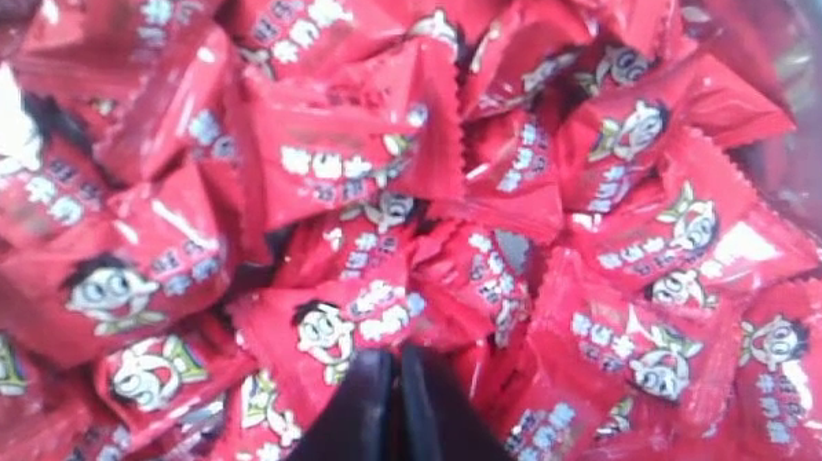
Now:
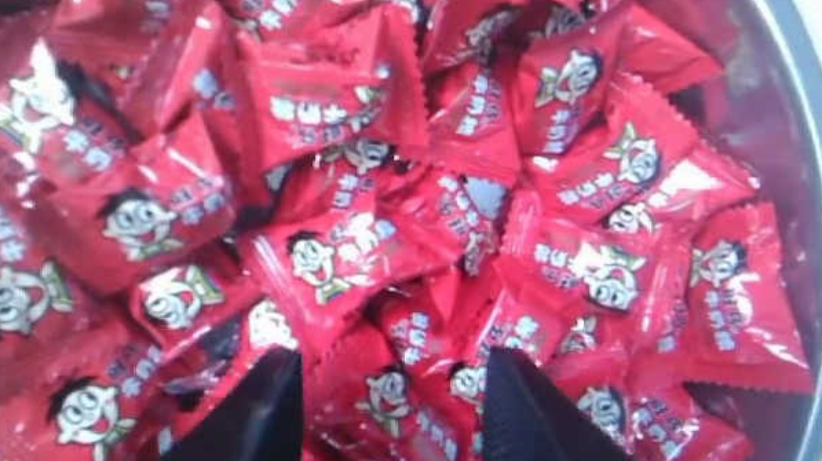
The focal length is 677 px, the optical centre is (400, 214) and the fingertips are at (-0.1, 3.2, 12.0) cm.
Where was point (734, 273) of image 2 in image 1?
[793, 355]
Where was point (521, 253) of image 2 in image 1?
[557, 324]
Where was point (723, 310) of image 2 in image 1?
[779, 398]
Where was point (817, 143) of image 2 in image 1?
out of view
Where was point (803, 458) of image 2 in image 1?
out of view
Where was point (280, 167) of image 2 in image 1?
[287, 225]
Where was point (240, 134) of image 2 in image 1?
[242, 188]
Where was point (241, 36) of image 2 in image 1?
[250, 73]
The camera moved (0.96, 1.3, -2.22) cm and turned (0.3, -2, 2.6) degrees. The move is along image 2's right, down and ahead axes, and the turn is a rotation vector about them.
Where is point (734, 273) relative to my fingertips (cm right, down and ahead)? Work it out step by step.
Same point in image 1: (793, 355)
Lens distortion: small
With the camera's turn undone = (793, 355) rotated by (-0.3, 2, -2.6) degrees = (832, 343)
Shift in x = 832 - 734 = 98 px
Pixels from centre = 832 - 400 = 432 px
Depth = (focal length * move right - pixels from centre * move ahead) / shift = (677 * 0.96 - 432 * (-2.22)) / 98 = (649.92 - (-959.04)) / 98 = 1608.96 / 98 = 16.4 cm
Right of the camera = (x - centre x) * depth / focal length = (734 - 400) * 16.4 / 677 = 8.1 cm
Down from the camera = (y - centre y) * depth / focal length = (273 - 214) * 16.4 / 677 = 1.4 cm
Offset = (right, down, depth) - fingertips = (8.1, 1.4, 16.4) - (-0.1, 3.2, 12.0) = (8.2, -1.8, 4.4) cm
Between the fingers? no
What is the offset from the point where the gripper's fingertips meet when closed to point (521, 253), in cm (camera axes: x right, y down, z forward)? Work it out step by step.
Same point in image 1: (557, 324)
Lens distortion: small
With the camera's turn undone = (557, 324) rotated by (-0.3, 2, -2.6) degrees = (587, 321)
Shift in y = 321 - 253 = 68 px
Pixels from centre = 321 - 214 = 107 px
Depth = (focal length * move down - pixels from centre * move ahead) / shift = (677 * 1.3 - 107 * (-2.22)) / 68 = (880.1 - (-237.54)) / 68 = 1117.64 / 68 = 16.4 cm
Right of the camera = (x - centre x) * depth / focal length = (521 - 400) * 16.4 / 677 = 2.9 cm
Down from the camera = (y - centre y) * depth / focal length = (253 - 214) * 16.4 / 677 = 0.9 cm
Offset = (right, down, depth) - fingertips = (2.9, 0.9, 16.4) - (-0.1, 3.2, 12.0) = (3.0, -2.3, 4.4) cm
Between the fingers? no
